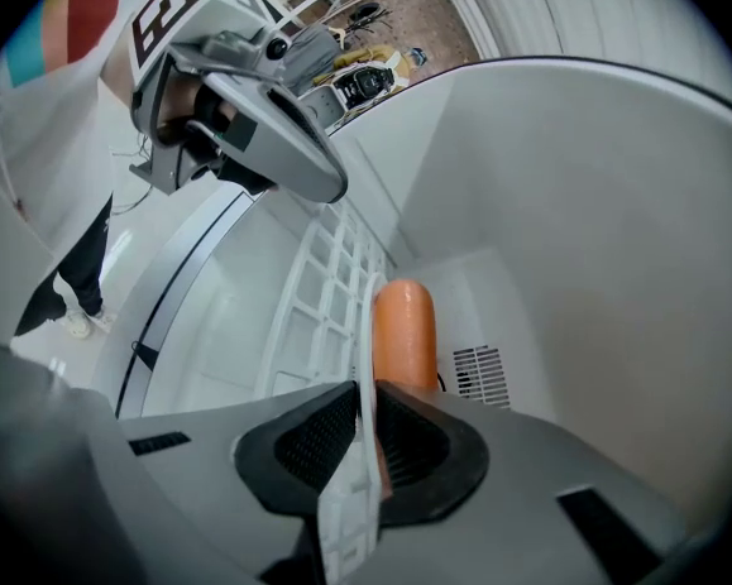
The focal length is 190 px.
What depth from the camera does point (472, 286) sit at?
21.5 cm

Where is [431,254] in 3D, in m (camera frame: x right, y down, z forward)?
(0.089, -0.051, 0.248)

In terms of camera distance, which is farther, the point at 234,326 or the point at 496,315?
the point at 234,326

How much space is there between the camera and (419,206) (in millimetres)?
197

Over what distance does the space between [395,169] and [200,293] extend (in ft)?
1.070

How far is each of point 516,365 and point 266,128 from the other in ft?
0.871

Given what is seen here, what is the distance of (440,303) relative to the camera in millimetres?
228

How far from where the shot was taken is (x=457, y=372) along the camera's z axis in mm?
185

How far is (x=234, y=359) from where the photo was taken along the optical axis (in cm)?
26.4

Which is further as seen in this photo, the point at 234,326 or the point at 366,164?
the point at 234,326

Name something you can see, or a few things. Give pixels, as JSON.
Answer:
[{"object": "thin white plate", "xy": [347, 524]}, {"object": "white lattice shelf", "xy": [321, 289]}, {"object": "white inner walls", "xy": [564, 221]}, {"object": "orange sausage", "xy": [406, 335]}]

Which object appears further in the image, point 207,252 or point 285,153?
point 207,252

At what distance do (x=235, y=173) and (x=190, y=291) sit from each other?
22.2cm

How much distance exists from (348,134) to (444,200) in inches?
4.66

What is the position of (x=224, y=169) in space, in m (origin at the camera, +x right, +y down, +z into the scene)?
(-0.114, -0.098, 0.115)

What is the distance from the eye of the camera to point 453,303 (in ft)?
0.723

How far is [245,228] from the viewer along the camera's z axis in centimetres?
22.1

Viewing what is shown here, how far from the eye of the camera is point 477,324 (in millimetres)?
195
